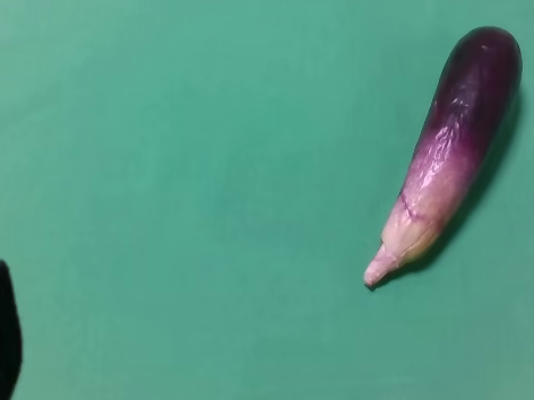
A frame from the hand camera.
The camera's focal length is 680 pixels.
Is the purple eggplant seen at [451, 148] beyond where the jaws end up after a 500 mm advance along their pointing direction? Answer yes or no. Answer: no
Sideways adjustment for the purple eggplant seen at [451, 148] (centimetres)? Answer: Maybe 9.0 cm right.
